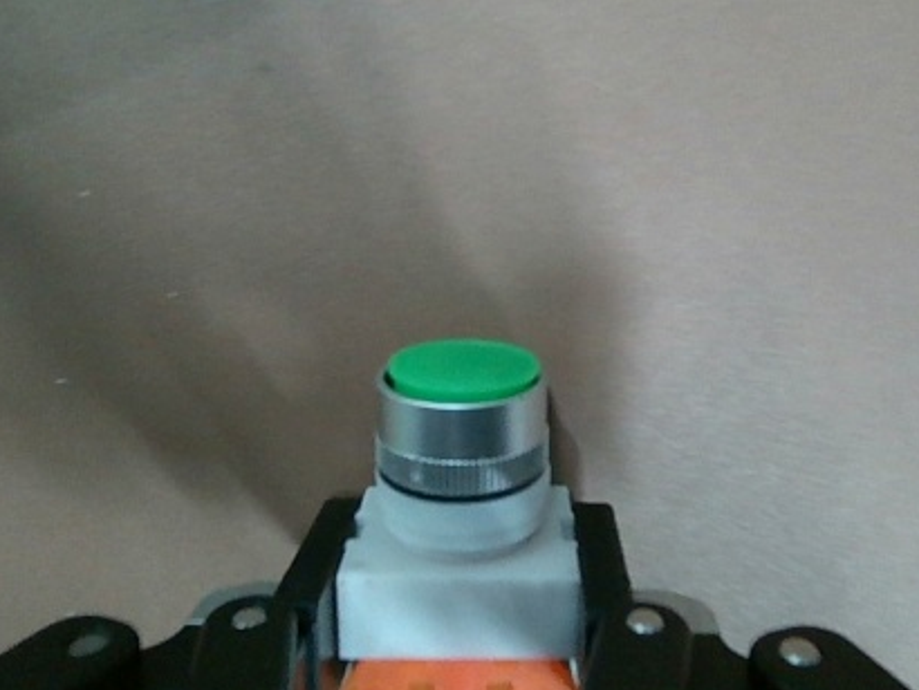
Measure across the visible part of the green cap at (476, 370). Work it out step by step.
Real size ≈ 2.4 cm
Edges: (386, 370), (541, 370)
Size in the image = 541 − 386 = 155 px
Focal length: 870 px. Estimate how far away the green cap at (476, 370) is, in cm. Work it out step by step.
Depth = focal length × real size / size in the image = 870 × 2.4 / 155 = 13.5 cm
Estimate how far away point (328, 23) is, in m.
0.140
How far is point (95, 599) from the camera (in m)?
0.158
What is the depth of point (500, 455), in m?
0.127
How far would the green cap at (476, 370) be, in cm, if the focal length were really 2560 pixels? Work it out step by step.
Depth = focal length × real size / size in the image = 2560 × 2.4 / 155 = 39.6 cm
